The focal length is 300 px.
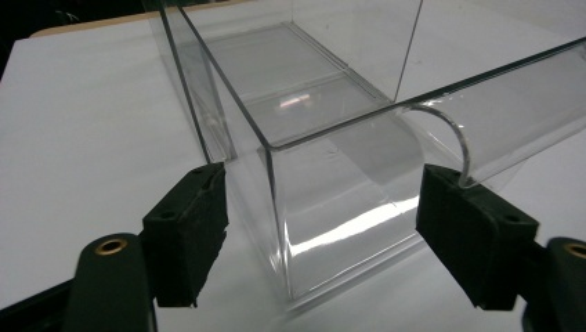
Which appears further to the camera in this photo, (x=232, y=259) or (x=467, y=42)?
(x=467, y=42)

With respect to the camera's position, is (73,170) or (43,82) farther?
(43,82)

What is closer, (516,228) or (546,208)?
(516,228)

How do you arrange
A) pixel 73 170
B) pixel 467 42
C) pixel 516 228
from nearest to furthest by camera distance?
pixel 516 228
pixel 73 170
pixel 467 42

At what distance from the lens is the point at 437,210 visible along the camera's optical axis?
0.290ft

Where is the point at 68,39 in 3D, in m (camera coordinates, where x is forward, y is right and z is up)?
(0.336, -0.254, 0.143)

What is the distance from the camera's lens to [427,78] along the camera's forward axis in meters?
0.284

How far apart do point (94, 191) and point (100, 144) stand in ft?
0.150

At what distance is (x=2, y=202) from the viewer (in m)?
0.184

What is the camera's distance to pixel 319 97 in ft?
0.837

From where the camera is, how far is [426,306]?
0.144 m

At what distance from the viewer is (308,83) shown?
269 millimetres

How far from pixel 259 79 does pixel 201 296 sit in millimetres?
193

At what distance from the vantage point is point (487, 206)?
7.3 centimetres

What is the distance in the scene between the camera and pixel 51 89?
0.878 ft

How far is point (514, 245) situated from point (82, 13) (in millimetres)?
1870

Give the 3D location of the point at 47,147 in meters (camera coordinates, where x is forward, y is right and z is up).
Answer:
(0.217, -0.179, 0.014)

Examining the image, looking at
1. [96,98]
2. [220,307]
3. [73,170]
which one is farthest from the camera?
[96,98]

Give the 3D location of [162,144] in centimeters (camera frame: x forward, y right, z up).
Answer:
(21.8, -9.5, 1.6)

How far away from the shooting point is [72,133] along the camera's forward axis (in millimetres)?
227

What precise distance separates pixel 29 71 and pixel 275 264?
31.7 centimetres

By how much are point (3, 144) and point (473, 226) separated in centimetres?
29.7

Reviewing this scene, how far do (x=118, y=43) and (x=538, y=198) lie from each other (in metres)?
0.407
